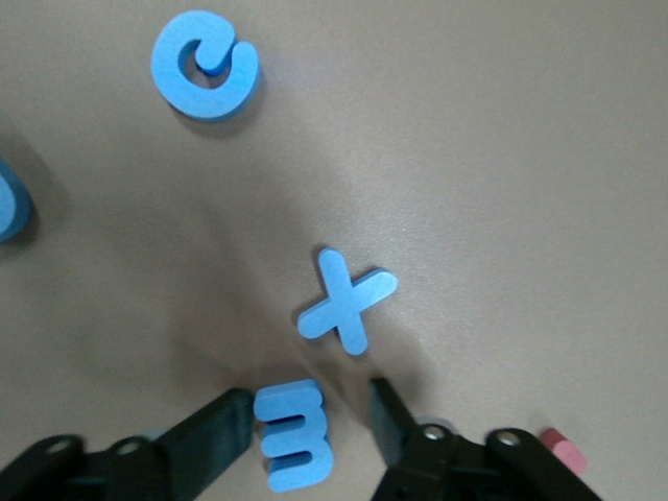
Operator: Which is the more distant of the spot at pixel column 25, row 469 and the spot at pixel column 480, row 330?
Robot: The spot at pixel column 480, row 330
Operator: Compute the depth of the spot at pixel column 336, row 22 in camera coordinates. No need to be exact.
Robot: Roughly 0.13 m
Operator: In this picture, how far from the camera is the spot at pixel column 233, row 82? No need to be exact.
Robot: Roughly 0.13 m
